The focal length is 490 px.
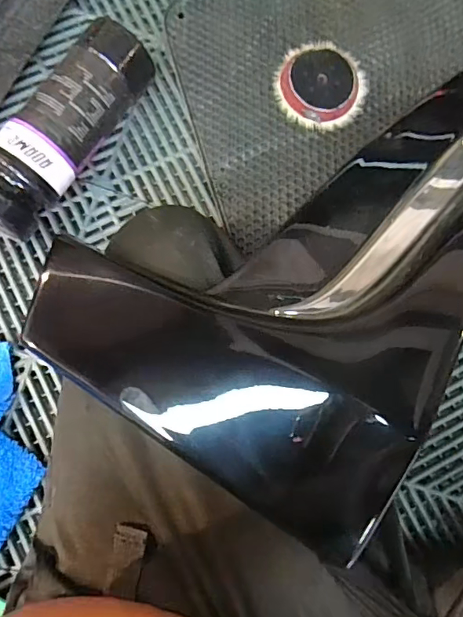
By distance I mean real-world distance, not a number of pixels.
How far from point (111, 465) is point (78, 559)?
72 mm

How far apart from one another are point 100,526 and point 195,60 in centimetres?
49.3

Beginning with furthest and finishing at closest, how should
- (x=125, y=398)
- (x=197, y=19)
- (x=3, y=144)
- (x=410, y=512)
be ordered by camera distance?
(x=197, y=19), (x=410, y=512), (x=3, y=144), (x=125, y=398)

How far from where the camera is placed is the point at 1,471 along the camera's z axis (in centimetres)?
48.0

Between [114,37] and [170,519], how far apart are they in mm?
458

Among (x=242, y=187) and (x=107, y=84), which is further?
(x=242, y=187)

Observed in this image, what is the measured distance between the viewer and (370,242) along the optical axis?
1.282ft

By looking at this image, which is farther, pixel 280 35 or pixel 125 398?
pixel 280 35

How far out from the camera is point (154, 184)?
1.815ft

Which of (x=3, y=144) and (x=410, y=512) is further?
(x=410, y=512)

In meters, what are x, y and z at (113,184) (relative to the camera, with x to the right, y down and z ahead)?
(-0.131, -0.138, 0.547)

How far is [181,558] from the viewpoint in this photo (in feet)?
1.16

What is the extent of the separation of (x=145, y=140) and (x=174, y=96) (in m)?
0.06

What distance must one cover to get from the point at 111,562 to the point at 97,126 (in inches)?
15.60

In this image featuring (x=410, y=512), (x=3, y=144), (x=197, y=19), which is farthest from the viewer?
(x=197, y=19)

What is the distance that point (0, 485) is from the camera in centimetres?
47.7

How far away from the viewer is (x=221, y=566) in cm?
35.4

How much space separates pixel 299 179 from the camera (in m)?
0.55

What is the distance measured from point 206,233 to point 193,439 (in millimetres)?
173

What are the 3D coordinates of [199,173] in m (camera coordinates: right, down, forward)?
(-0.036, -0.152, 0.557)

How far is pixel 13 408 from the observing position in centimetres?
49.9

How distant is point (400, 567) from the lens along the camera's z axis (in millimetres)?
450

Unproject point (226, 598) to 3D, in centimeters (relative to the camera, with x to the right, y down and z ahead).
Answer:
(-0.4, 20.6, 34.9)
